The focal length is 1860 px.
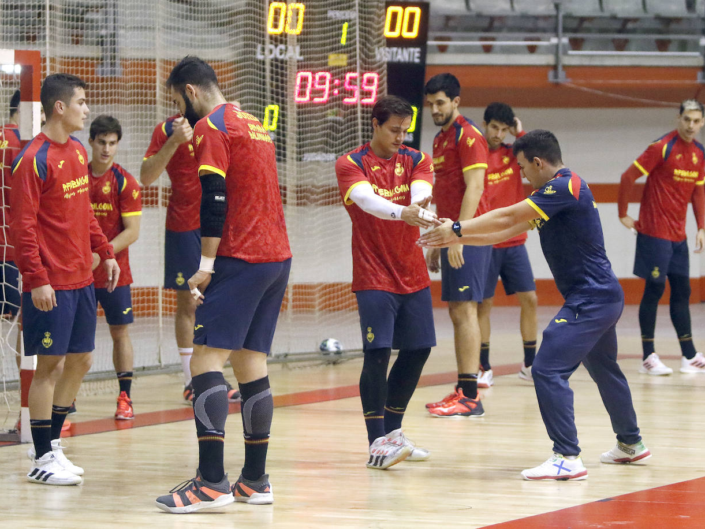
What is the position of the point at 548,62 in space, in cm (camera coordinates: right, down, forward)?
(289, -298, 2754)

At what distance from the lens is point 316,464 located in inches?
376

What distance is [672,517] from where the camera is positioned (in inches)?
287

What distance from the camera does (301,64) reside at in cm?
2064

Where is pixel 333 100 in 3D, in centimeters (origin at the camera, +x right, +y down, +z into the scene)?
(-21, -182, 2067)

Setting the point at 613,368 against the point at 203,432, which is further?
the point at 613,368

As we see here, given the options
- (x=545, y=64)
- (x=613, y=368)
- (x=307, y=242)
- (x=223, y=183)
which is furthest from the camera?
(x=545, y=64)

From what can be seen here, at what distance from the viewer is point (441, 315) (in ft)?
91.3

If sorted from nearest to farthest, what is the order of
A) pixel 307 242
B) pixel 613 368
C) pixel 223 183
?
pixel 223 183, pixel 613 368, pixel 307 242

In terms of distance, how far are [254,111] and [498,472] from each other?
10.9 metres

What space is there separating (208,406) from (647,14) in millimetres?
24663

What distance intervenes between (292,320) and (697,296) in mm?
10761

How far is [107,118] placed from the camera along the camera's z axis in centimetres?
1169

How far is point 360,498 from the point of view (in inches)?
317

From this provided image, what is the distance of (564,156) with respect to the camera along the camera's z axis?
30.3 m

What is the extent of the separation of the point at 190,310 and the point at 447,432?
2.62 m

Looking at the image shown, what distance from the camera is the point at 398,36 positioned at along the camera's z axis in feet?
69.4

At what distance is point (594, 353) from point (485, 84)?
18497mm

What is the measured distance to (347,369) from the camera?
694 inches

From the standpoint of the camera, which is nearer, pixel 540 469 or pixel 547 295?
pixel 540 469

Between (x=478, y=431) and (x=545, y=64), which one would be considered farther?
(x=545, y=64)

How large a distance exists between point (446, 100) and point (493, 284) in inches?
121

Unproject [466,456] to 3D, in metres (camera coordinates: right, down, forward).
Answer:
(0.61, 1.02, 9.88)
